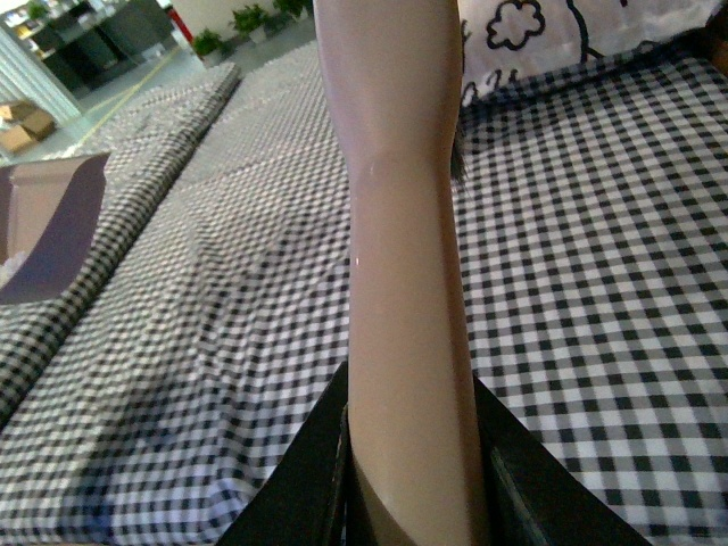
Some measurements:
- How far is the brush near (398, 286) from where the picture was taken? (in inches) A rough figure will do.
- Approximately 3in
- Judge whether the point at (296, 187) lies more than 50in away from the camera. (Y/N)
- N
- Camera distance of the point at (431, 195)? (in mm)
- Approximately 95mm
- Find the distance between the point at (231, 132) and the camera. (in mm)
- Approximately 1158mm
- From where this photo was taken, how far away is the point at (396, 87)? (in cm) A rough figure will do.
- Approximately 10cm
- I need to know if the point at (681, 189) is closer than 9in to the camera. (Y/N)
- N
